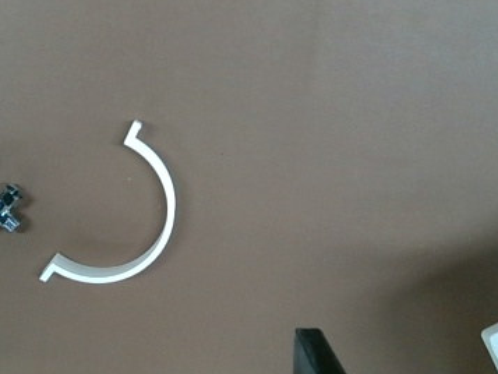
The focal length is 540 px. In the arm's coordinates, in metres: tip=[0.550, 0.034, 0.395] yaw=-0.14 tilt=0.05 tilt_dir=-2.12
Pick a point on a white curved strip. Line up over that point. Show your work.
White curved strip: pixel (63, 265)
Where the gripper would land: (169, 146)
Gap right in the picture: about -0.115 m
Gap up in the picture: about -0.123 m
Picture right, in the arm's axes = (cos(yaw), sin(yaw)) = (cos(-0.14), sin(-0.14)) = (0.990, -0.140)
Picture up, in the arm's axes = (-sin(yaw), cos(yaw)) = (0.140, 0.990)
Move = gap right * picture right + gap up * picture up = -0.115 * (0.990, -0.140) + (-0.123) * (0.140, 0.990) = (-0.131, -0.106) m
Target = tip + move = (0.550, 0.034) + (-0.131, -0.106) = (0.419, -0.072) m
Distance to move = sqrt((-0.131)^2 + (-0.106)^2) = 0.169 m
Lined up before moving (within 0.02 m)? 0.169 >= 0.02, so no
